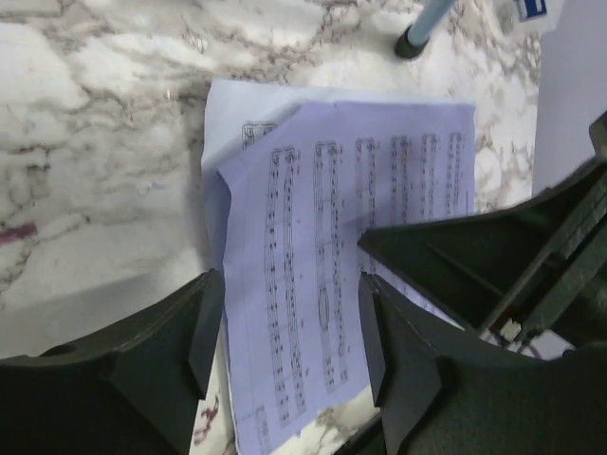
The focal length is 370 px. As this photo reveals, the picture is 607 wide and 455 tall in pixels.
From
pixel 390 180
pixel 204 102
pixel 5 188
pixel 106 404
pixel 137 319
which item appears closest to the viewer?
pixel 106 404

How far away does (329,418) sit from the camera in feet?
0.879

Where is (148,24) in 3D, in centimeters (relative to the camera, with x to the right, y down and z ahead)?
(-6.4, -8.5, 14.9)

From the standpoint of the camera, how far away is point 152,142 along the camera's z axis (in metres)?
0.157

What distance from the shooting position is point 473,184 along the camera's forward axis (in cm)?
37.5

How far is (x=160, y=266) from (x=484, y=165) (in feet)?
1.169

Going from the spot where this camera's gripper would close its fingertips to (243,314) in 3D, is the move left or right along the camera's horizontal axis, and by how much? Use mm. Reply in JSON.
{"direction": "left", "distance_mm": 28}

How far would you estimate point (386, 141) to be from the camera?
26.6cm

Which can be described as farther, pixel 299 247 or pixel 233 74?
pixel 299 247

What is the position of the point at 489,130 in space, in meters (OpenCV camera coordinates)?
(0.196, -0.109, 0.396)

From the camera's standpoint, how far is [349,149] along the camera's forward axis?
0.240 metres

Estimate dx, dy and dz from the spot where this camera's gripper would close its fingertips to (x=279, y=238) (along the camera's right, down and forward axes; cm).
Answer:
(-0.9, -1.5, 6.2)

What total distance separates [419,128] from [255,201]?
167 mm

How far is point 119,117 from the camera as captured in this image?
147 mm

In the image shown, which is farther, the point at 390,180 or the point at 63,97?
the point at 390,180

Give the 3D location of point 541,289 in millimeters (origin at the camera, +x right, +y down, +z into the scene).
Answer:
(111, 27, 174)

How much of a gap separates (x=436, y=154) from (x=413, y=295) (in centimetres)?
12.2

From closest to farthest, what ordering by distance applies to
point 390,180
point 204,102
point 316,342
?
point 204,102
point 316,342
point 390,180

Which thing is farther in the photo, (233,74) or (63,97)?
(233,74)

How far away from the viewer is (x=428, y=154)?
308 mm

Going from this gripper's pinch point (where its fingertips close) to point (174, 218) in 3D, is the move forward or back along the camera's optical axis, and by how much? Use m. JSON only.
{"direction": "forward", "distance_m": 0.019}

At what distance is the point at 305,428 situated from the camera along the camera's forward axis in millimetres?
251

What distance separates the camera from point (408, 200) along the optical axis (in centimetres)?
29.4

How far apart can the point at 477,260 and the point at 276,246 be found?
107 millimetres

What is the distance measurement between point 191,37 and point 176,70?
0.055 feet

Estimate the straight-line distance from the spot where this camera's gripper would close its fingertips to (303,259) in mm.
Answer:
77

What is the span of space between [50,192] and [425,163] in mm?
260
